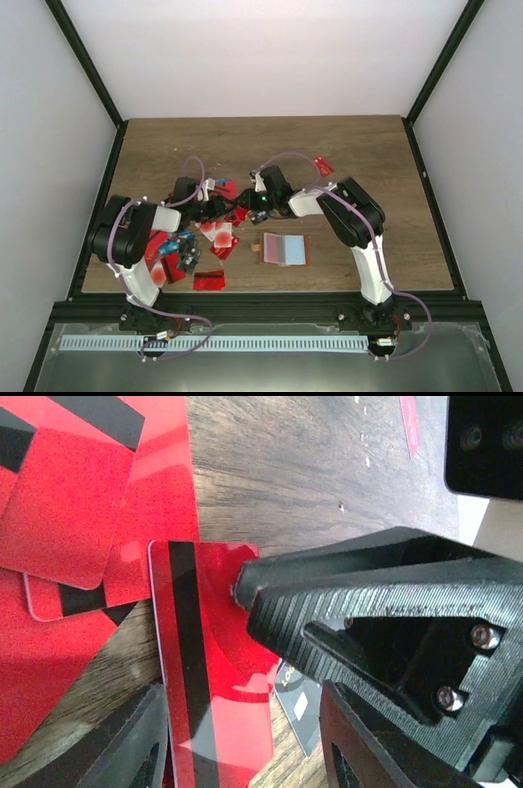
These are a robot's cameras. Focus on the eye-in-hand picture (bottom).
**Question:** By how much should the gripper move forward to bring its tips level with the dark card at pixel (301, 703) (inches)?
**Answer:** Around 2.0 inches to go.

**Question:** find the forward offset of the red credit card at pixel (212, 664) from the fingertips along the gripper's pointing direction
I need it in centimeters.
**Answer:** Still 2.1 centimeters.

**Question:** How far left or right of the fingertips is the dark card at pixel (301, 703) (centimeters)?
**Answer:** That's 2.7 centimeters right.

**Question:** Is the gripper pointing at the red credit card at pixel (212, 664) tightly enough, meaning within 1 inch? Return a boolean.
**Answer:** true

